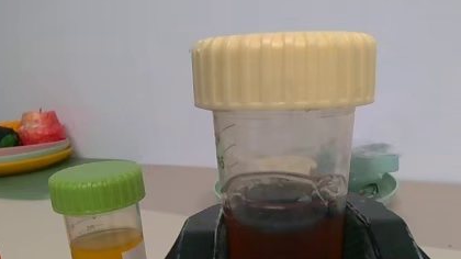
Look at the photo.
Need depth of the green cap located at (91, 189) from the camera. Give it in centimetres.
Somewhere near 15.2 centimetres.
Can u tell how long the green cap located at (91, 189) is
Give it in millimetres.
Somewhere around 33 millimetres.
